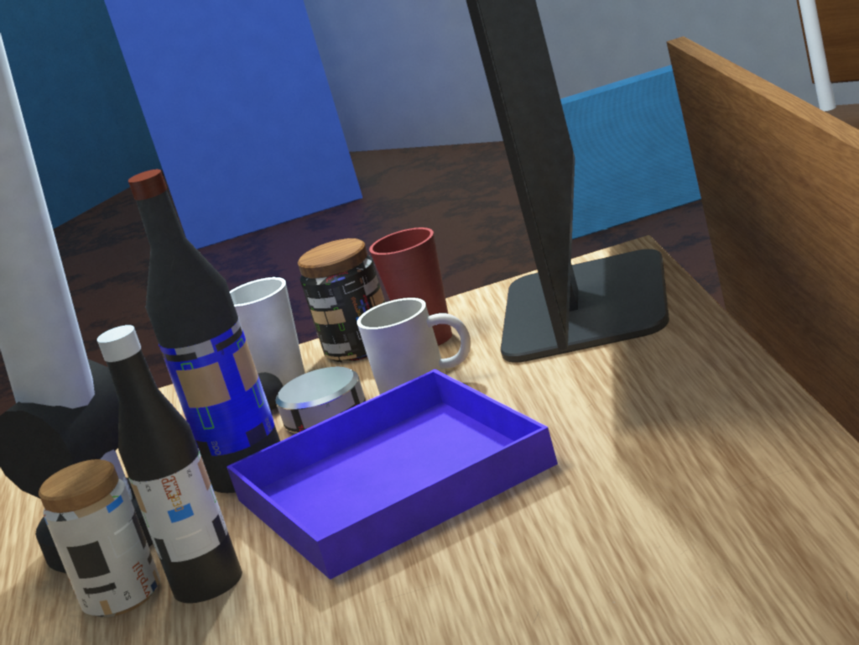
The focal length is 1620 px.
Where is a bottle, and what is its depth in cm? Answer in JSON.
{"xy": [169, 478], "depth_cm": 128.4}
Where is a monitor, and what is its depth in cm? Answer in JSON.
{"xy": [546, 201], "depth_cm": 148.5}
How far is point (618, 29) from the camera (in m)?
4.606
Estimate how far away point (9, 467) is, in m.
1.418
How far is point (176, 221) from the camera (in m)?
1.440
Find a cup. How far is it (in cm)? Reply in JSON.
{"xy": [269, 327], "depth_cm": 166.5}
